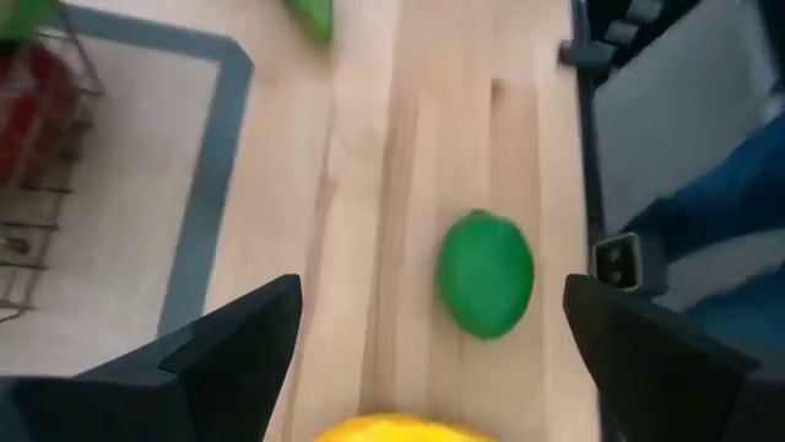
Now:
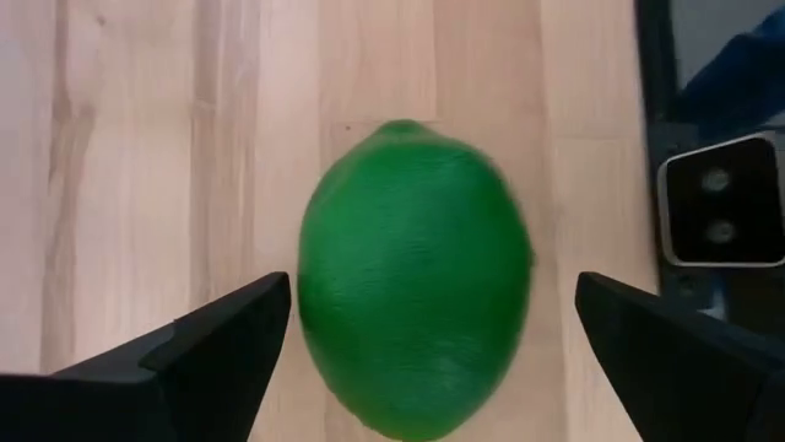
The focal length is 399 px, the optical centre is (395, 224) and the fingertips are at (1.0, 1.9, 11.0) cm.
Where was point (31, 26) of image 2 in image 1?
[315, 143]
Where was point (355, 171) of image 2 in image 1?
[461, 231]
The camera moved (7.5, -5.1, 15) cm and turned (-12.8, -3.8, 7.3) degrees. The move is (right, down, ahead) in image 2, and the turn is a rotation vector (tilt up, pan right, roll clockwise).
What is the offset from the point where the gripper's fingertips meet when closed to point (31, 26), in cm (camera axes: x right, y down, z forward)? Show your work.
Same point in image 1: (315, 143)
Lens distortion: small
With the camera's turn undone = (315, 143) rotated by (12.8, 3.8, -7.3) degrees = (321, 56)
Disparity in x = 321 - 31 = 290 px
Pixels from centre = 321 - 395 = -74 px
Depth = (focal length × move right - pixels from centre × move ahead) / disparity = (399 × 7.5 - (-74) × 15) / 290 = (2992.5 - (-1110)) / 290 = 4102.5 / 290 = 14.1 cm
Right of the camera ≈ -13.0 cm
Down from the camera ≈ -7.1 cm
Offset = (right, down, depth) - fingertips = (-13.0, -7.1, 14.1) - (1.0, 1.9, 11.0) = (-14.0, -9.0, 3.1) cm
Between the fingers? no
